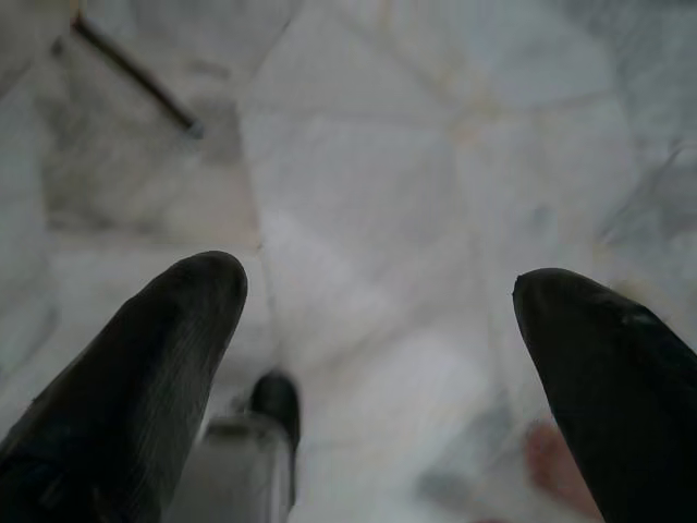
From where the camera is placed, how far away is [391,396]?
646 millimetres

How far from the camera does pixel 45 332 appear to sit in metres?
0.631

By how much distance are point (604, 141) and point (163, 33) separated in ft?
2.603

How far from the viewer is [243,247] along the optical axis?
65.9 cm

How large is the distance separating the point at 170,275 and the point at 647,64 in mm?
1053

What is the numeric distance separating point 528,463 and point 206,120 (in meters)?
0.708

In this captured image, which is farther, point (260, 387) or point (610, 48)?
point (610, 48)

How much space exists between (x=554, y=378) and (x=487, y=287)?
2.016 feet

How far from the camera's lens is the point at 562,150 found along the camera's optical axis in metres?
0.779

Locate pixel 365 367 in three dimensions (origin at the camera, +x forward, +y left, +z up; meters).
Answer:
(0.648, -0.024, -0.160)

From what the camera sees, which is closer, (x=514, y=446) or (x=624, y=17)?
(x=514, y=446)

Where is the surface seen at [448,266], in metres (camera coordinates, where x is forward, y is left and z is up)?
(0.676, -0.151, -0.012)

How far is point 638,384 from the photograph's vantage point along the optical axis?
6.3 centimetres

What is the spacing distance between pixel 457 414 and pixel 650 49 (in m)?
0.794

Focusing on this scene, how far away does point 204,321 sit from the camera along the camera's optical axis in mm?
78

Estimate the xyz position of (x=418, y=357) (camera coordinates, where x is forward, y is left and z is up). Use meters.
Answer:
(0.655, -0.103, -0.147)

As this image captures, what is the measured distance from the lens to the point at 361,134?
2.277ft

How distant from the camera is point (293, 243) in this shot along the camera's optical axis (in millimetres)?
666

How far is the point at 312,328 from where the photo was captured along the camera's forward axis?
651 millimetres

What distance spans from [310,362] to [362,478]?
18.0cm

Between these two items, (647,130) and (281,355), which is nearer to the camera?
(281,355)
